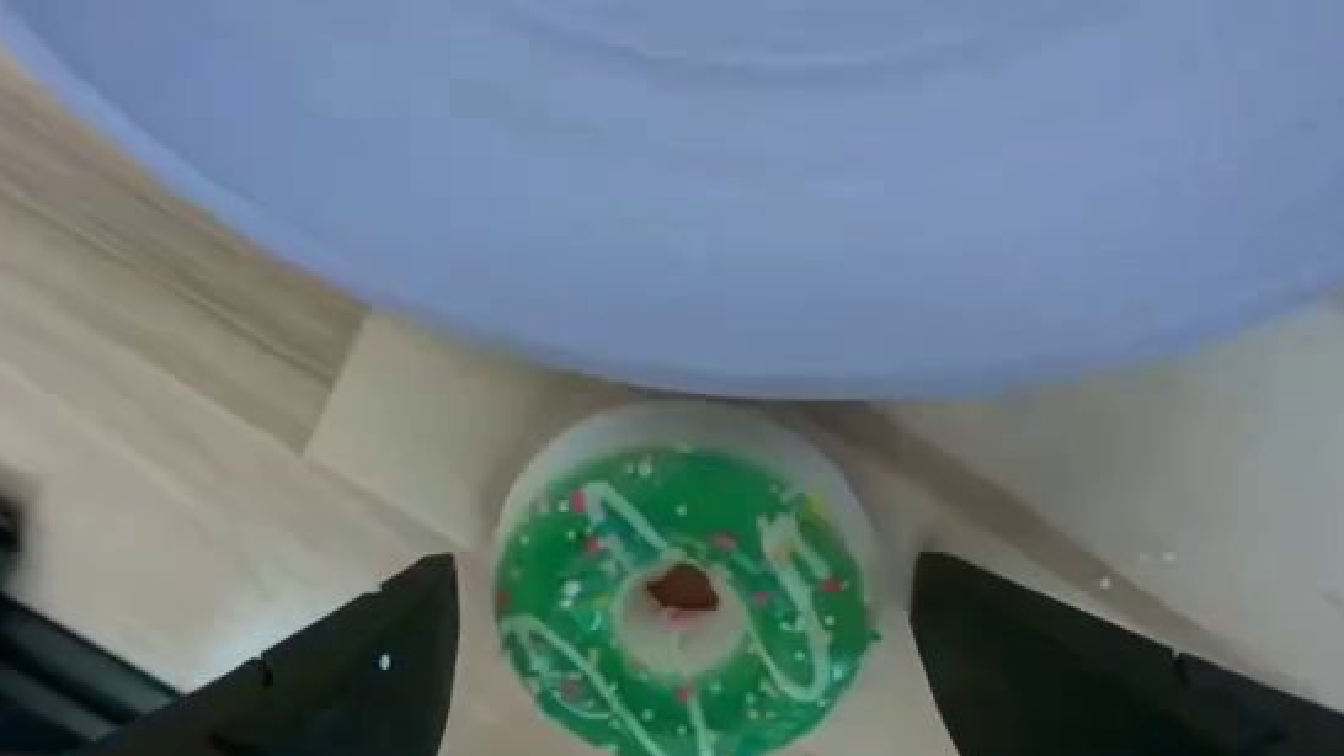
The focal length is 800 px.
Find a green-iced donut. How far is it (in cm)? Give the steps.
Location: (692, 693)
Opposite edges: (527, 505), (829, 706)
Apparent span = √((829 - 527)² + (706 - 505)²) = 363 px
True span ≈ 4.3 cm
Depth = focal length · true span / apparent span = 800 · 4.3 / 363 = 9.5 cm
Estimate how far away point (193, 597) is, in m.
0.123
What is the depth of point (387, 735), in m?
0.082
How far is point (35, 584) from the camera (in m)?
0.126
